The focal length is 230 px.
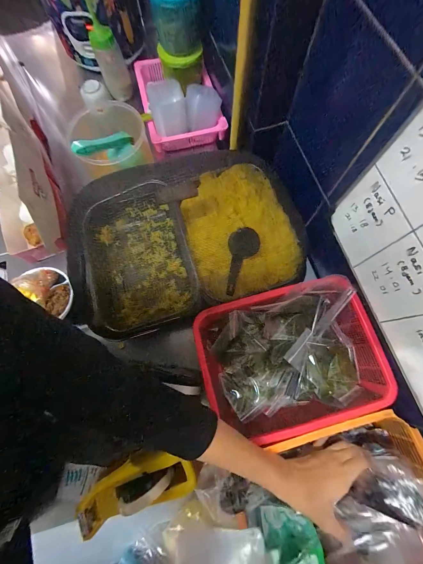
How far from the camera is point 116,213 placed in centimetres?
52.3

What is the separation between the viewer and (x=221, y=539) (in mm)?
276

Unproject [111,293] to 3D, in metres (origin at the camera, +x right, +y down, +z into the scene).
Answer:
(-0.214, 0.024, 0.493)

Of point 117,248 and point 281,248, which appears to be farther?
point 117,248

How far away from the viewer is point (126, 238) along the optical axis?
1.745ft

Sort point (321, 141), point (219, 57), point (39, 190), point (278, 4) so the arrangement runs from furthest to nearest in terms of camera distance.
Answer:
1. point (219, 57)
2. point (321, 141)
3. point (39, 190)
4. point (278, 4)

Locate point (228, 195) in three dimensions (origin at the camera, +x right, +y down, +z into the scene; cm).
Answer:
(3.6, -17.6, 46.9)

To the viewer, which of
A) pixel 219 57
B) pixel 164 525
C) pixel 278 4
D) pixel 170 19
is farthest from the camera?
pixel 219 57

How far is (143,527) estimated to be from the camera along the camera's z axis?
0.411 metres

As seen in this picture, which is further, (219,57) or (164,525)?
(219,57)

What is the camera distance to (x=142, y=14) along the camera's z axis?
0.677 metres

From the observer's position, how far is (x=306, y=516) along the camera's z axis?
0.301 metres

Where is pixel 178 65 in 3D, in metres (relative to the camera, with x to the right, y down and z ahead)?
(-0.090, -0.588, 0.625)

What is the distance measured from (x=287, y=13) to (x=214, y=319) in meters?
0.465

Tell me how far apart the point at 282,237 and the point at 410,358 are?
27.3 centimetres

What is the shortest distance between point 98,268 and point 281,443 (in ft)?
1.557

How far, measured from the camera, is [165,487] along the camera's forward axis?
1.139ft

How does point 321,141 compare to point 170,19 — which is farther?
point 170,19

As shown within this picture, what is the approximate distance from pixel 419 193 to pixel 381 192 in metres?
0.050

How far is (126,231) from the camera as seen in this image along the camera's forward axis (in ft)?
1.753

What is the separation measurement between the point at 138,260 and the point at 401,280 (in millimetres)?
471

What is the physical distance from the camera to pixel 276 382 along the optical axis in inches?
17.23

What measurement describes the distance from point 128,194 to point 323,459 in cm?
59.3
